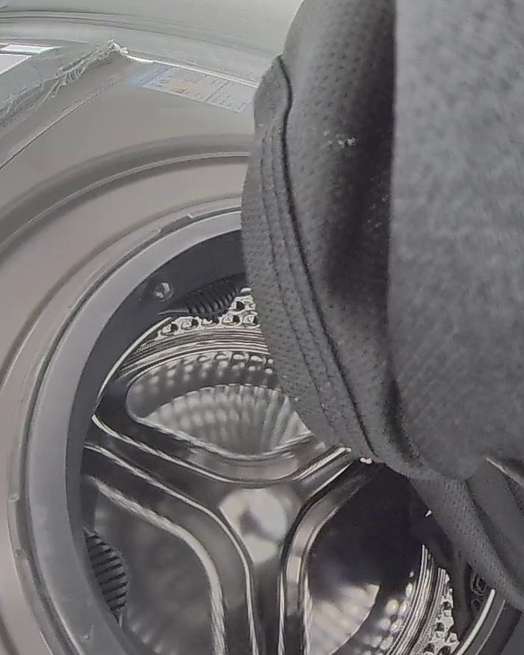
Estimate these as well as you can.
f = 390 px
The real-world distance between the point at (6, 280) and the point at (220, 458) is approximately 32 cm.
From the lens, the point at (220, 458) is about 42 cm away.
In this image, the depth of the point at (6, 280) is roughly 17 cm.
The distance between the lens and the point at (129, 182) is 23 cm.
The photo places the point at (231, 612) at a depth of 33 cm.
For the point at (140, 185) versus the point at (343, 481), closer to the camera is the point at (140, 185).
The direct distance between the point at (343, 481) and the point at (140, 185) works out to 39 cm.
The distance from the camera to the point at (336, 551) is 40 cm.
